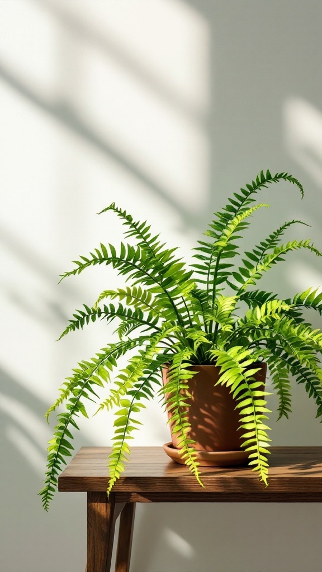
What's the depth of the spot at pixel (146, 53) in this frame (metres)? A rough figure will do. That's 1.8 m.
Tell me how far into the scene the terracotta pot at (212, 411) sits, measured from the camera. (Unit: metres) A rough figure will do. About 1.4 m.
What depth does the camera see the terracotta saucer at (210, 457) at (metres)? A rough figure will do. Maybe 1.4 m.
What is the depth value of the spot at pixel (91, 276) (metres)? A rough figure will do. Estimated at 1.8 m.
What's the camera's distance to the green fern frond at (76, 406) (metres)? A rough figure will do. Looks like 1.4 m.
What's the z-distance of the spot at pixel (189, 223) from the camera (metres)? A rough figure will do. Roughly 1.8 m.
Please give distance of the terracotta saucer at (210, 457) from the spot at pixel (146, 53). (Unit: metres) A rough figure will do. About 0.9 m, straight-line.
How much is the distance from the terracotta pot at (212, 411) to the green fern frond at (76, 406) (metres)? A rough figure will do. About 0.2 m, straight-line.
